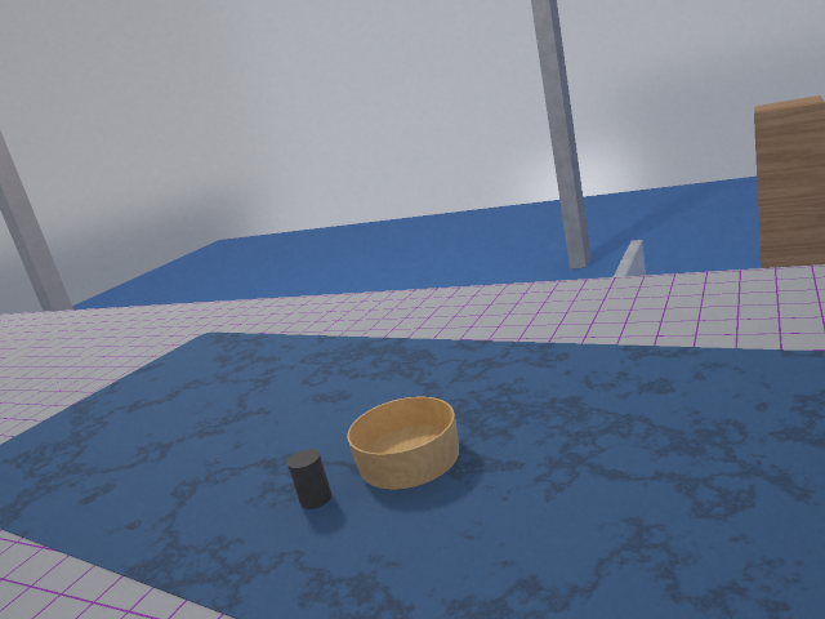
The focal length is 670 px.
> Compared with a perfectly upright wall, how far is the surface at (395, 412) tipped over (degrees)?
3
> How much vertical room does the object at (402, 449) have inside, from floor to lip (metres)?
0.019
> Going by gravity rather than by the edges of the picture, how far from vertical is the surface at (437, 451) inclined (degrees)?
3
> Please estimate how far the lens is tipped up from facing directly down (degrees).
71
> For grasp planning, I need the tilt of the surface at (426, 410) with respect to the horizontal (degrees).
87
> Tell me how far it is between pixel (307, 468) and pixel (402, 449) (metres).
0.063
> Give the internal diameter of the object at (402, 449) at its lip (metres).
0.061
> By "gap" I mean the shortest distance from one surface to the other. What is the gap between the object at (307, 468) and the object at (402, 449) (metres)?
0.018
